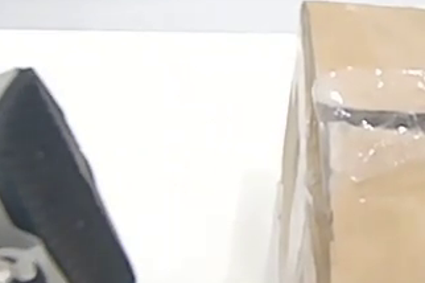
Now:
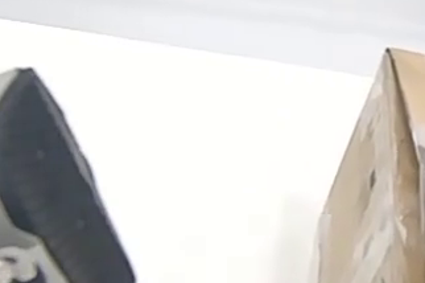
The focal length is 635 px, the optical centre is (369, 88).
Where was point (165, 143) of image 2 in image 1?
[112, 132]
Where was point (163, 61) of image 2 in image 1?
[106, 48]
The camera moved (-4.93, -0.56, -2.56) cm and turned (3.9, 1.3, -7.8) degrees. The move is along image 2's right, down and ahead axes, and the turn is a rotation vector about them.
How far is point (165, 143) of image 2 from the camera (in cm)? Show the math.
Match in image 1: (112, 132)
Lens distortion: small
With the camera's turn undone = (112, 132) rotated by (-3.9, -1.3, 7.8) degrees = (87, 139)
Parallax in x = 87 - 165 = -78 px
Pixels from centre = 87 - 369 = -282 px
Depth = (focal length · move right - pixels from centre · move ahead) / parallax = (635 · (-4.93) - (-282) · (-2.56)) / (-78) = (-3130.55 - 721.92) / (-78) = -3852.47 / (-78) = 49.4 cm
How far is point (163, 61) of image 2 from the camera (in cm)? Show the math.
Match in image 1: (106, 48)
Lens distortion: small
With the camera's turn undone = (106, 48) rotated by (-3.9, -1.3, 7.8) degrees = (95, 54)
Parallax in x = 95 - 163 = -68 px
Pixels from centre = 95 - 369 = -274 px
Depth = (focal length · move right - pixels from centre · move ahead) / parallax = (635 · (-4.93) - (-274) · (-2.56)) / (-68) = (-3130.55 - 701.44) / (-68) = -3831.99 / (-68) = 56.4 cm
